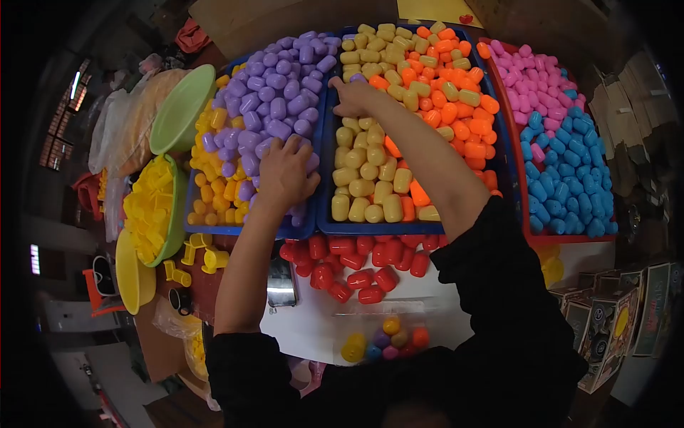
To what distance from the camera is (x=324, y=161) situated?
38.3cm

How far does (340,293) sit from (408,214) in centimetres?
19.6

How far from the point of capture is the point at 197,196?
447 millimetres

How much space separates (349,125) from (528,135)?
415mm

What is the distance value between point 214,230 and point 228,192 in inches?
3.65

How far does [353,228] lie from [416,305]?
19.7cm

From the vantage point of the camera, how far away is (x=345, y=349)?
0.344 m

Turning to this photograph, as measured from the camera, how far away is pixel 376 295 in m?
0.393

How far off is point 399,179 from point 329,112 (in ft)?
0.640

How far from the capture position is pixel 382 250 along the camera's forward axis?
15.57 inches

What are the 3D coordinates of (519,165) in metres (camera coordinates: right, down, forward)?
(0.311, -0.091, 0.326)

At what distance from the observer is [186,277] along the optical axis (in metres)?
0.481

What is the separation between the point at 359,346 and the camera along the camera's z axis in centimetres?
34.5

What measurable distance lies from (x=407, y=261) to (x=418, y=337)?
0.475 ft

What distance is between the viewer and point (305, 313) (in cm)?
42.5

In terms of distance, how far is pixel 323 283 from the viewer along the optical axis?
0.383 meters

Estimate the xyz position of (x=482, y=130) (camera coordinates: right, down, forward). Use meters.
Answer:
(0.238, -0.157, 0.346)

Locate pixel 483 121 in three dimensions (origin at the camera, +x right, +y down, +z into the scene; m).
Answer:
(0.239, -0.172, 0.338)

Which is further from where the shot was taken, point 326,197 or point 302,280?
point 302,280
